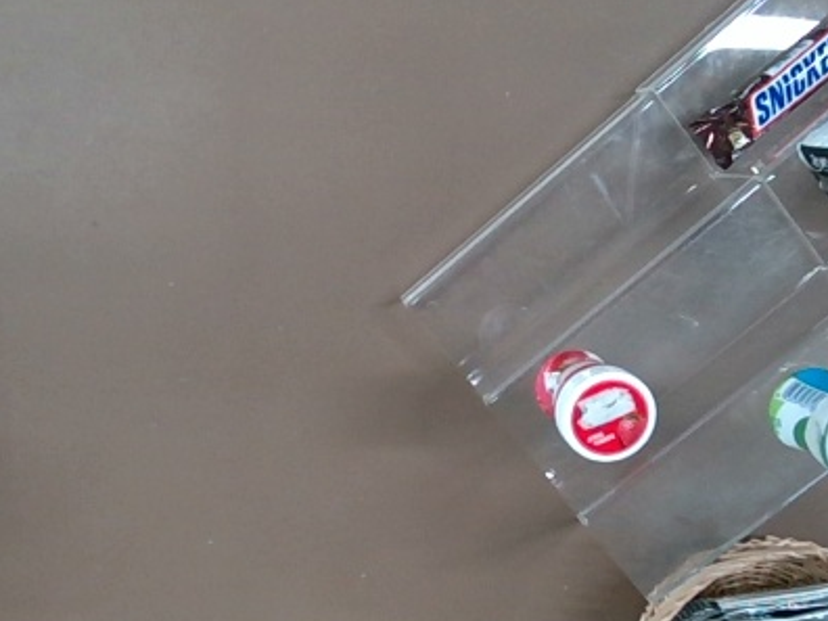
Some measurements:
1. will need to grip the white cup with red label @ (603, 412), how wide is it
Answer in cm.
4.7
